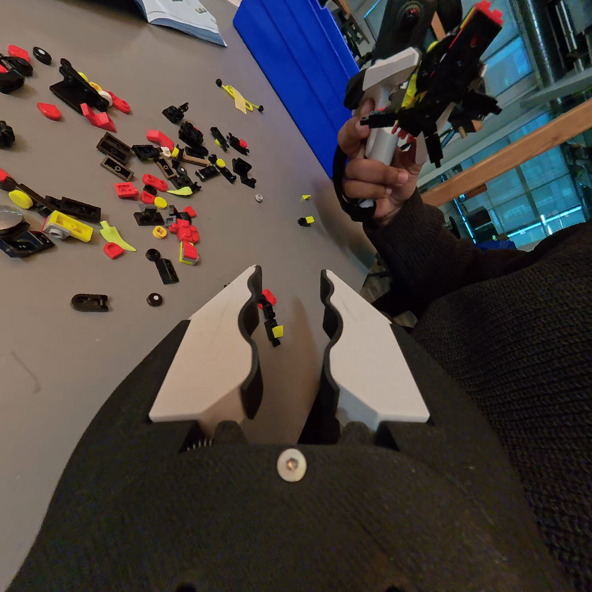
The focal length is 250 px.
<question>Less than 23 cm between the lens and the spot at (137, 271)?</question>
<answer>yes</answer>
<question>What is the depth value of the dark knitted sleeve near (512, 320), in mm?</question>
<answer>I'd estimate 204 mm.</answer>
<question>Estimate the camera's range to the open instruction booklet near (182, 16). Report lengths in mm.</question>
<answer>The open instruction booklet near (182, 16) sits about 263 mm away.</answer>
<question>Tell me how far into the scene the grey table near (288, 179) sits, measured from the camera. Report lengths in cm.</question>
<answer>About 32.9 cm.</answer>
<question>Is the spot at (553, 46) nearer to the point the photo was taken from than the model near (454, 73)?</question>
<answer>no</answer>
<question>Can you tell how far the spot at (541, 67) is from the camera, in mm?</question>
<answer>4074 mm.</answer>
